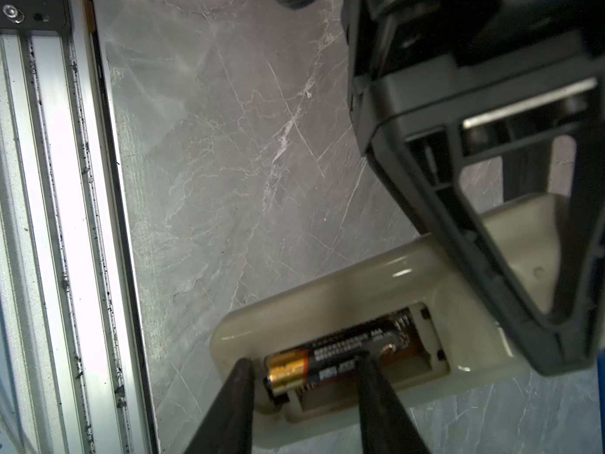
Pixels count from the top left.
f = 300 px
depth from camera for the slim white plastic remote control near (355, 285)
3.8 inches.

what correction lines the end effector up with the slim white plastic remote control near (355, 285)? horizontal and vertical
Right: 0.6 inches, up: 0.8 inches.

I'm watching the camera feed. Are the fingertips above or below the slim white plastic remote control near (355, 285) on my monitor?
Below.

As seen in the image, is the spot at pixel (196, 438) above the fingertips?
No.

